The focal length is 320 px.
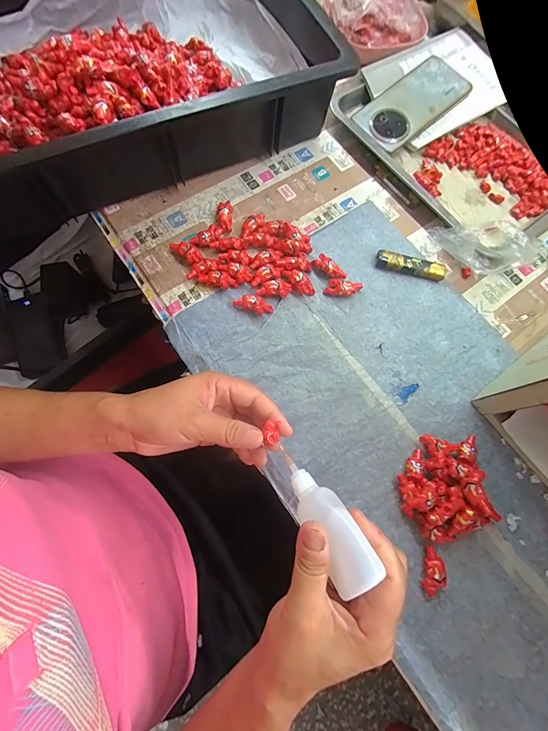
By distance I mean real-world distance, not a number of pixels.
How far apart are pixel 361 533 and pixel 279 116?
413 mm

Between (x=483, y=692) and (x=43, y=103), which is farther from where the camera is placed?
(x=43, y=103)

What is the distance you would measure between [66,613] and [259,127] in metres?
0.47

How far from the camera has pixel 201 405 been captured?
0.860ft

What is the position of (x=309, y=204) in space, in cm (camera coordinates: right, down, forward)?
(4.4, -20.0, 40.0)

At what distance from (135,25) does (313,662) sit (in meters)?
0.72

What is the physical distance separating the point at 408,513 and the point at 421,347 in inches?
6.77

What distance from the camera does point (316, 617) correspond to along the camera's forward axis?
0.631 ft

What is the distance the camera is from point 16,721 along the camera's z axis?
0.529ft

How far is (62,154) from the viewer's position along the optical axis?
0.29 m

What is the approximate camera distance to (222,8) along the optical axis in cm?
44.7

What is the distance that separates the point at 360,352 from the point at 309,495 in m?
0.18

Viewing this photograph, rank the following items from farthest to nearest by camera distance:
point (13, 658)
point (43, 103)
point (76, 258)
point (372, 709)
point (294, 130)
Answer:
point (372, 709) → point (76, 258) → point (294, 130) → point (43, 103) → point (13, 658)

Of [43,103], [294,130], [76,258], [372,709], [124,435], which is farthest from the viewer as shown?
[372,709]

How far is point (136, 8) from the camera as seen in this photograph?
428 mm

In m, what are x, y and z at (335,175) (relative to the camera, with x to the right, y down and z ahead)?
(0.079, -0.245, 0.415)

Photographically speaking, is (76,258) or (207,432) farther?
(76,258)

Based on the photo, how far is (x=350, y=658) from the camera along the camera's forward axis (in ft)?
0.63

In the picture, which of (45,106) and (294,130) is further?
(294,130)

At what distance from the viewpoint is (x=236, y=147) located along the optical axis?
380 mm

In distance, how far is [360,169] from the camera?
0.42 metres

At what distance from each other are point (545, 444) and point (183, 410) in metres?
0.36

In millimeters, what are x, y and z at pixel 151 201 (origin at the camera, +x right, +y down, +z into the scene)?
(-146, -196, 385)
